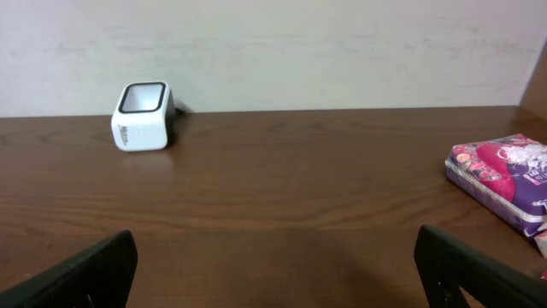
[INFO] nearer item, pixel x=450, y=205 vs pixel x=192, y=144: Pixel x=450, y=205
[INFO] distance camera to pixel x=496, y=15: 511 mm
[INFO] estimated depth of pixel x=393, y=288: 254 mm
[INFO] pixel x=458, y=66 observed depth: 560 mm
